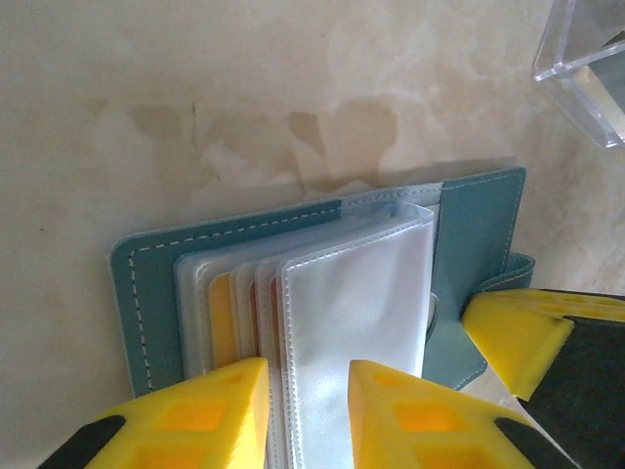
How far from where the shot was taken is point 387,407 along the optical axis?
6.7 cm

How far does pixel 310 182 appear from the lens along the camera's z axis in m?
0.10

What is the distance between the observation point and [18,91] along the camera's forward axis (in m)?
0.06

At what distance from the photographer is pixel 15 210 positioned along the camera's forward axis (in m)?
0.07

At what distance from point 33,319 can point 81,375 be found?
0.055 feet

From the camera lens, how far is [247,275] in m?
0.08

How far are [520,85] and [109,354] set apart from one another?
0.17 m

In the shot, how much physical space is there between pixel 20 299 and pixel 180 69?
2.12 inches

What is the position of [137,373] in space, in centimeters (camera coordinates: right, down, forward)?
(-3.8, 3.1, 8.7)

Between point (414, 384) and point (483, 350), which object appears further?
point (483, 350)

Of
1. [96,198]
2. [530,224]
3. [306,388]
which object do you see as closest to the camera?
[96,198]

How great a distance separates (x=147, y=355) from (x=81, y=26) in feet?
0.22

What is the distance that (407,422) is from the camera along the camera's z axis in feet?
0.23

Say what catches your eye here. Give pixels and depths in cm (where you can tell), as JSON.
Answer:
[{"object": "credit cards", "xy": [222, 318], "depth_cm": 8.5}, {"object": "clear plastic box", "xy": [586, 73]}]

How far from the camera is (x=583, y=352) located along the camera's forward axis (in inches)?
4.92

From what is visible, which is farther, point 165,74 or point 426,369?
point 426,369

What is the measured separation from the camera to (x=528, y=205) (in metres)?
0.18

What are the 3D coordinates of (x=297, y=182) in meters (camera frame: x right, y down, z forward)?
(-0.002, -0.015, 0.101)
